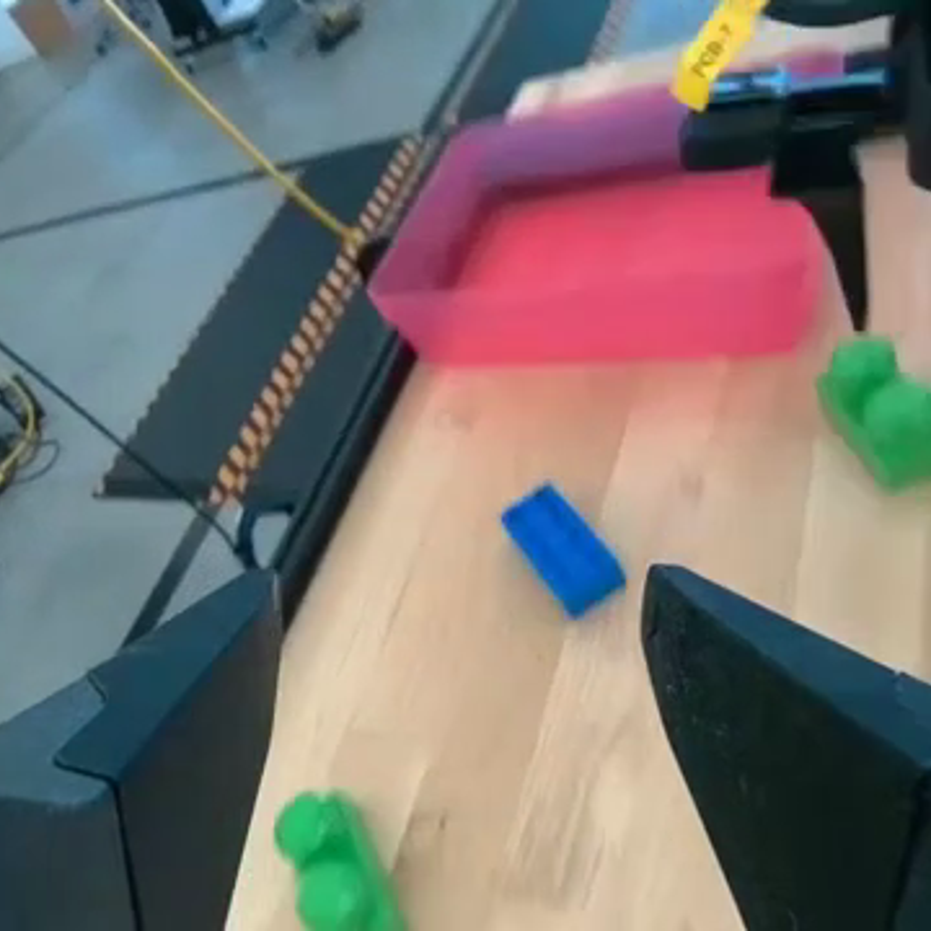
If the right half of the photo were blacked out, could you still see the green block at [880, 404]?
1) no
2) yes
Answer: 1
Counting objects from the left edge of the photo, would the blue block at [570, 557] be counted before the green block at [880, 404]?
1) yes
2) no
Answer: 1
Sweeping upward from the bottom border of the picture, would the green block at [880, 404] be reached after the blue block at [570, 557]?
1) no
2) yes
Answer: 2
